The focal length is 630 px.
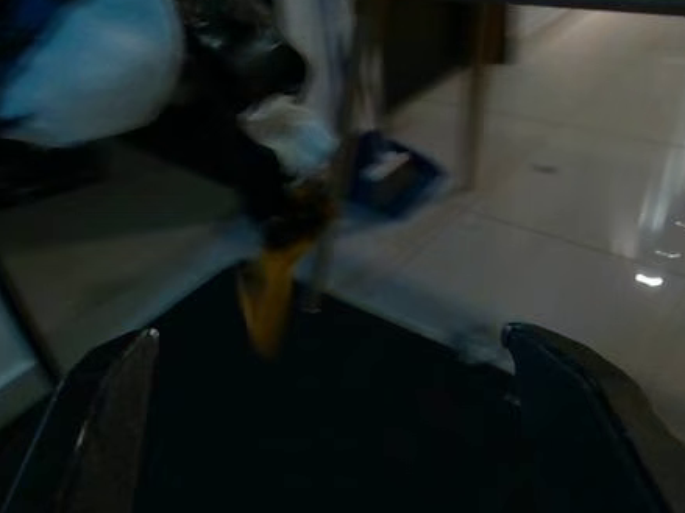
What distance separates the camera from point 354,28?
94.4cm

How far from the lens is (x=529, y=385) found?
0.344 ft

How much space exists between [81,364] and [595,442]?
0.231 feet

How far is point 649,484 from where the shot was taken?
73mm

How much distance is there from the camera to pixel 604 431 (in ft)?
0.268

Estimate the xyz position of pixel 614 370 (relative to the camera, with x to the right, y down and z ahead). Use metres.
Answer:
(0.037, 0.016, 0.091)

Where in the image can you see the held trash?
[97, 44]

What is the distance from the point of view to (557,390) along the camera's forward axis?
9.4 cm

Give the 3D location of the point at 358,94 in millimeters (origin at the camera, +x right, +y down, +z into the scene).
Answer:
(22, -252, 981)

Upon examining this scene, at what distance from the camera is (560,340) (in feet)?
0.340

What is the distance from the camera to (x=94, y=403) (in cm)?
7.9

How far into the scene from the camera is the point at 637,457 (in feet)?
0.251
